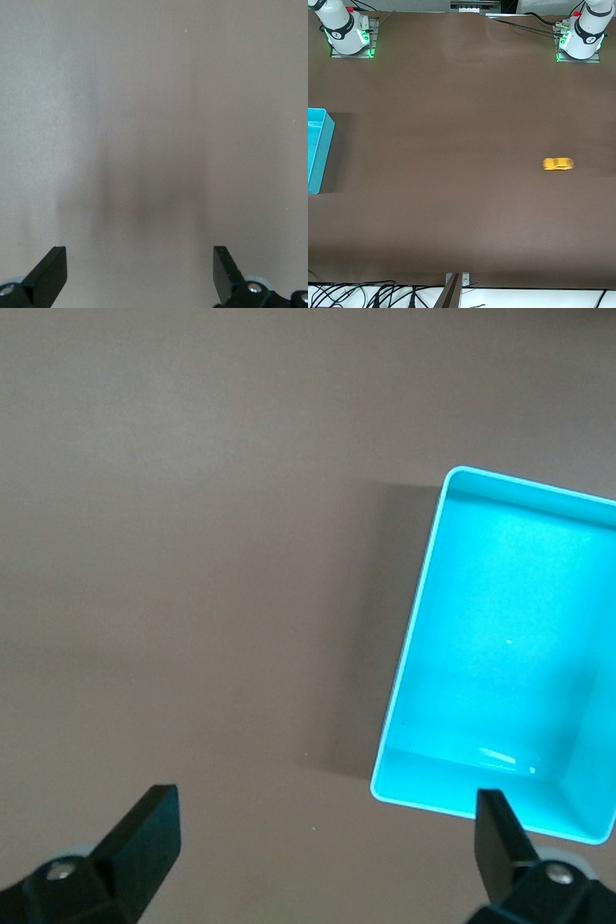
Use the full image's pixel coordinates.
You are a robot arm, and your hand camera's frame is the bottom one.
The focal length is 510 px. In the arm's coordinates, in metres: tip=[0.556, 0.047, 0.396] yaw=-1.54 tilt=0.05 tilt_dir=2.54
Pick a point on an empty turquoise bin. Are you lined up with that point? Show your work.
Empty turquoise bin: at (518, 640)
Spot straight below the gripper: (362, 613)
Error right in the image: about 0.172 m
Error up in the image: about -0.030 m
Image right, in the arm's axes = (cos(yaw), sin(yaw)) = (cos(-1.54), sin(-1.54)) = (0.031, -1.000)
Image up, in the arm's axes = (-sin(yaw), cos(yaw)) = (1.000, 0.031)
Move = error right * image right + error up * image up = 0.172 * (0.031, -1.000) + (-0.030) * (1.000, 0.031) = (-0.025, -0.173) m
New position = tip + move = (0.556, 0.047) + (-0.025, -0.173) = (0.531, -0.126) m
Length of the move = sqrt((-0.025)^2 + (-0.173)^2) = 0.175 m
Lined up (within 0.02 m)? 0.175 >= 0.02, so no
